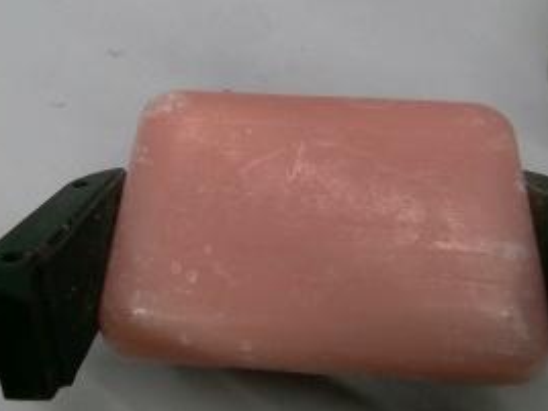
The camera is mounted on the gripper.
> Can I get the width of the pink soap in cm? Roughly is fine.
5
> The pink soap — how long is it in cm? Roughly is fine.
7
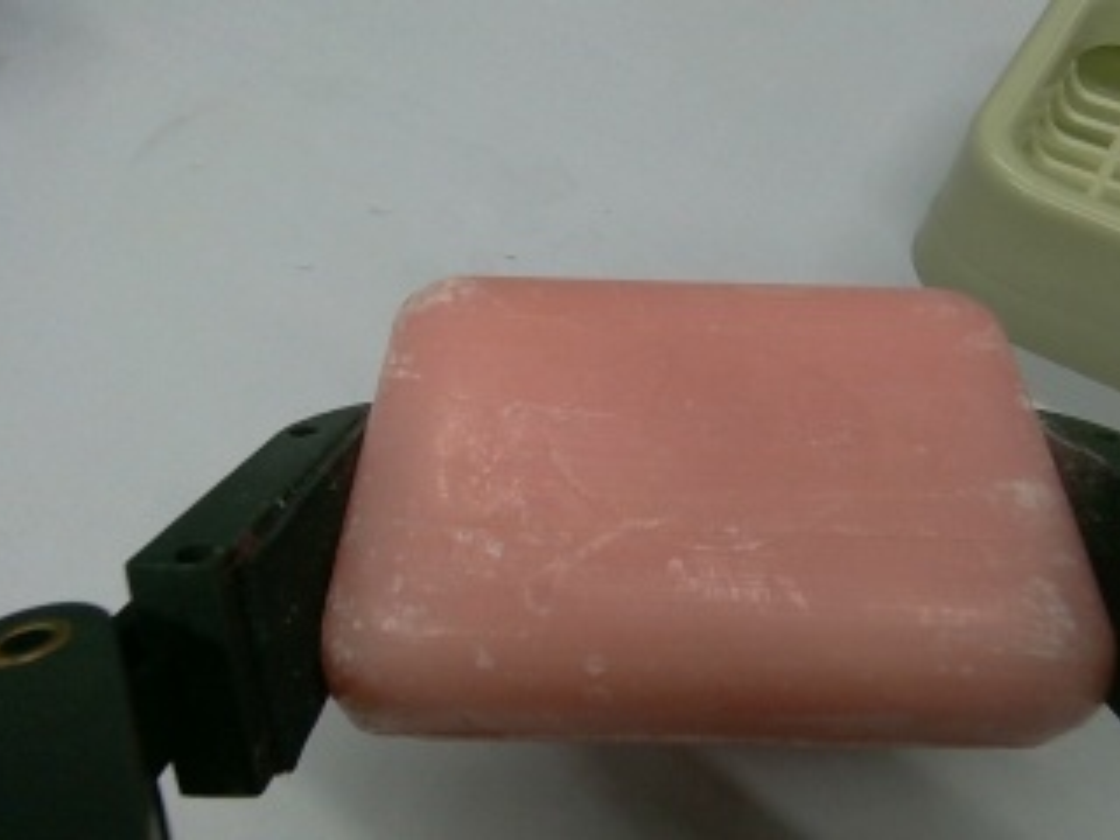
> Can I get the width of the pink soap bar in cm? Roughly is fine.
5
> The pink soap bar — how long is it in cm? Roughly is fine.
7
